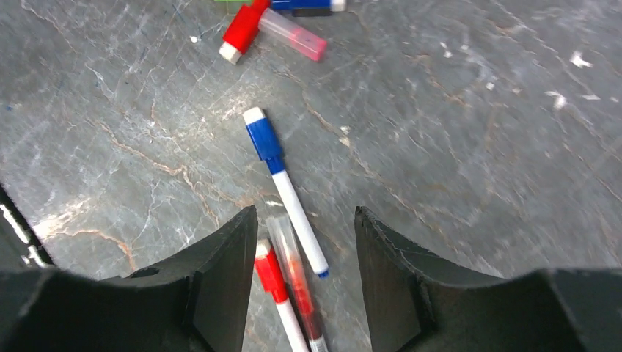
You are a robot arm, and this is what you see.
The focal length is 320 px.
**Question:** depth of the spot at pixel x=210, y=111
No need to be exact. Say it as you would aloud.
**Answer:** Twenty centimetres

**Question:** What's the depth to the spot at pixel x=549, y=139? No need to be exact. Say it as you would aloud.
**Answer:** Nineteen centimetres

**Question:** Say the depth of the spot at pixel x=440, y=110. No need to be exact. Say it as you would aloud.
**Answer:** Nineteen centimetres

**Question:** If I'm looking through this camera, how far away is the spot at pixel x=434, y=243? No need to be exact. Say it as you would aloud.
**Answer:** Twenty centimetres

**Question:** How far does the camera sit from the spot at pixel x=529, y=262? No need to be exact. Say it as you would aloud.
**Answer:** Twenty centimetres

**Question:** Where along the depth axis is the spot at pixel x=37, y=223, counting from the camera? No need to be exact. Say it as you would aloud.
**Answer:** Twenty-one centimetres

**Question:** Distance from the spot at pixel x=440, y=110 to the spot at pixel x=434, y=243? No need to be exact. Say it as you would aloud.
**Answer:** Eight centimetres

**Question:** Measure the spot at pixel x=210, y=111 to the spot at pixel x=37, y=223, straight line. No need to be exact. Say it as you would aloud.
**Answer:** Fourteen centimetres

